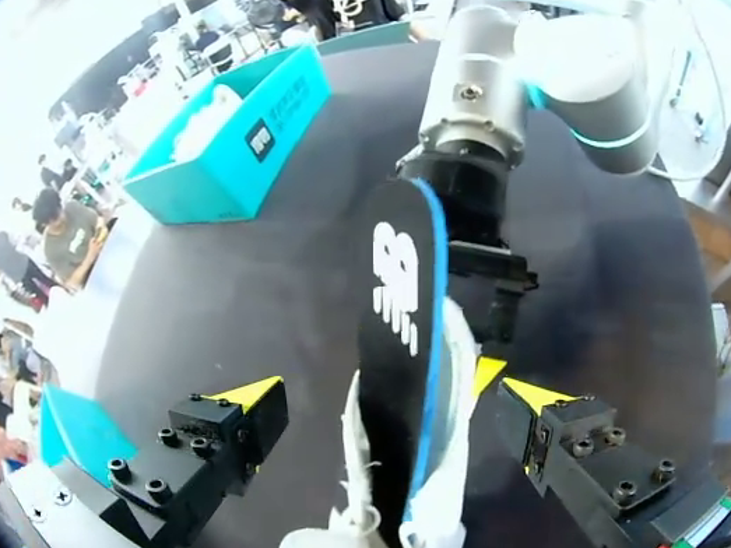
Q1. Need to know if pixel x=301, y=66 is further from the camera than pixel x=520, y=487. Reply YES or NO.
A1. YES

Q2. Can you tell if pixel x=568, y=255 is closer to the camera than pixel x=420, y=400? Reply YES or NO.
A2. NO

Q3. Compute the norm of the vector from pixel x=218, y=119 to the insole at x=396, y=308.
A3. Approximately 0.580m

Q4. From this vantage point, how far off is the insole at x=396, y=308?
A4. Approximately 0.139m

